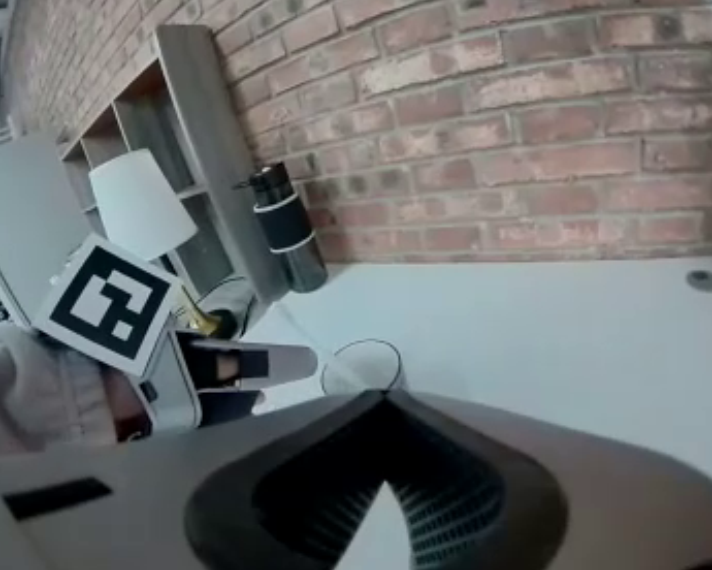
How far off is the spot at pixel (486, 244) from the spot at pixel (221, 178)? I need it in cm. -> 51.7 cm
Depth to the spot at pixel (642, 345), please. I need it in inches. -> 11.4 in
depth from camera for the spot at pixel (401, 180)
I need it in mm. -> 516 mm
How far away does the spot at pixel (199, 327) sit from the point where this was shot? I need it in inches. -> 23.6 in
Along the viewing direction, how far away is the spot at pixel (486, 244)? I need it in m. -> 0.511 m
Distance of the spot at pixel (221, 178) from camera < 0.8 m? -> Yes
